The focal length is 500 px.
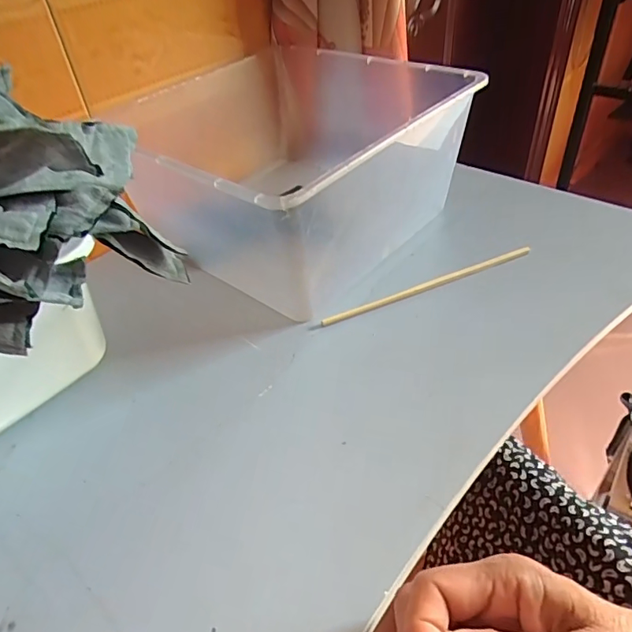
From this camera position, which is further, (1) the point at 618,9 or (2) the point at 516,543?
(1) the point at 618,9

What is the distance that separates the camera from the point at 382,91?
592 mm

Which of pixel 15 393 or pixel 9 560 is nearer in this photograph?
pixel 9 560

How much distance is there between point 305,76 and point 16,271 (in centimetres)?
46.7

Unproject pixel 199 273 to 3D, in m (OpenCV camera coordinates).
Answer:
(-0.122, -0.045, 0.528)

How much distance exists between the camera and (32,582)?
29.8cm

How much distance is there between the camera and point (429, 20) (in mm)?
1156

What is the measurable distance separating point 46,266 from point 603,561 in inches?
20.27

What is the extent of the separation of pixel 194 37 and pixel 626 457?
82.7cm

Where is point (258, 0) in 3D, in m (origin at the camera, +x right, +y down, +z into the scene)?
(-0.066, -0.365, 0.581)

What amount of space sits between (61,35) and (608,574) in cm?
69.5

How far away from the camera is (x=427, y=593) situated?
0.227m

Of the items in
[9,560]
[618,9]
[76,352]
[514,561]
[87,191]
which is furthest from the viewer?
[618,9]

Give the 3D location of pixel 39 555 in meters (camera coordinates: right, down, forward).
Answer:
(-0.172, 0.149, 0.312)

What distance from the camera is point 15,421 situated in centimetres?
38.5

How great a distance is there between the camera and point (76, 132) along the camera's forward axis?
37.2 cm

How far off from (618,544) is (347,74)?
0.570 metres

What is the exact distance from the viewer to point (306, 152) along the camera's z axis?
2.243 ft

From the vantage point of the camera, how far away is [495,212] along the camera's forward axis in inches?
22.43

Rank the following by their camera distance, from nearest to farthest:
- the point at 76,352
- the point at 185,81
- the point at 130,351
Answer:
the point at 76,352 → the point at 130,351 → the point at 185,81

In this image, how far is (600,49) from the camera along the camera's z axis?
122.0 centimetres

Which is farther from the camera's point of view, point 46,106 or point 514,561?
point 46,106

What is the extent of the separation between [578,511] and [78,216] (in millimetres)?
528
